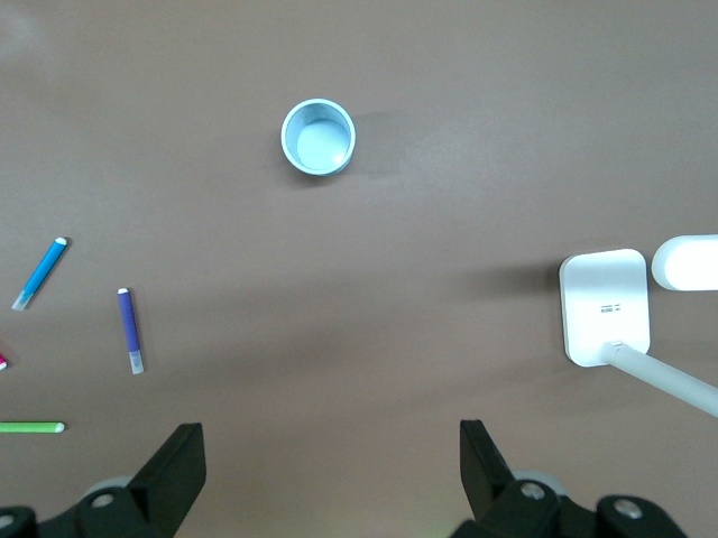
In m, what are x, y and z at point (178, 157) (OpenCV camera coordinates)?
(-0.265, -0.165, 0.628)

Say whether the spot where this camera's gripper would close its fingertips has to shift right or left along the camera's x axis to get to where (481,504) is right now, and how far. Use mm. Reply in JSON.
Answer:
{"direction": "right", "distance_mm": 45}

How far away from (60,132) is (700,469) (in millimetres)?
1100

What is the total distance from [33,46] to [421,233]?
612mm

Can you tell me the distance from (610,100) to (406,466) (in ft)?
2.048

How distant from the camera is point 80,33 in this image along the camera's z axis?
607mm

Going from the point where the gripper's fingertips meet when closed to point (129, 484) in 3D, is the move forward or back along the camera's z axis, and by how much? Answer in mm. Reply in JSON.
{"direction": "back", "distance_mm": 51}

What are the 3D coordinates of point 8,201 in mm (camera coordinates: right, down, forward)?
(-525, -104, 639)

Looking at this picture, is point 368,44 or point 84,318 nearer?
point 368,44

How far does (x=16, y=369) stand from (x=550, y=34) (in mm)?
940

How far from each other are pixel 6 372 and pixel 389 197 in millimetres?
656

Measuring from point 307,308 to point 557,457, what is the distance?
45.6cm

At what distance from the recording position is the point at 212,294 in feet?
2.142

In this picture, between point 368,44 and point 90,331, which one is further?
point 90,331

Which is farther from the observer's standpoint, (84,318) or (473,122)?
(84,318)

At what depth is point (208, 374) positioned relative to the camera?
0.669 metres

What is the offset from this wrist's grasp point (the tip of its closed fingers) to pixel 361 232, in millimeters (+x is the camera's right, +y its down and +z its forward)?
(11, -116, 474)

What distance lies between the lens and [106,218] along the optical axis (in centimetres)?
64.0

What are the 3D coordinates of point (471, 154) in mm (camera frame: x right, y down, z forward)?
(158, -167, 621)

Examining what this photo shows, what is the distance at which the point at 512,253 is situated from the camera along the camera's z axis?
0.638 meters

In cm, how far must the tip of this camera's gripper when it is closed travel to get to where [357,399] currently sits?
52.6

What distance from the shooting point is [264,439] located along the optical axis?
682 millimetres

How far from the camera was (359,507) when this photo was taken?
0.695 m

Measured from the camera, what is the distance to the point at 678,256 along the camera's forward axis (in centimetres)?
31.5

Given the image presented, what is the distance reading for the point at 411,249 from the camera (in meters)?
0.640
